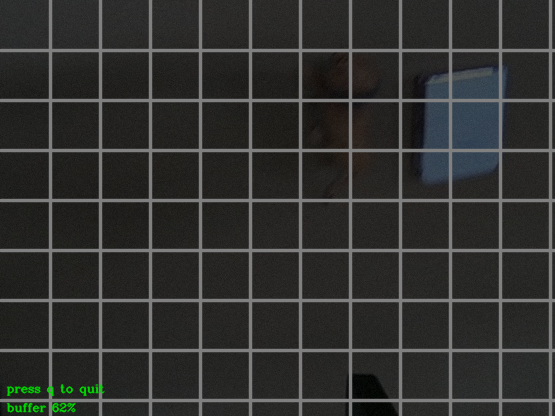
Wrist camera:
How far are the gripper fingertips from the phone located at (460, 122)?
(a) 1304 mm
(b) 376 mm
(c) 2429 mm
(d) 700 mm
b
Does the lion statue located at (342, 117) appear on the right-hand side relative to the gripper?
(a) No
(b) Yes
b
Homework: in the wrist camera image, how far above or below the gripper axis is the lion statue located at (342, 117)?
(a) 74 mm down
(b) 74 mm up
b
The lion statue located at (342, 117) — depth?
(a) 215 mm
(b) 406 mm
b
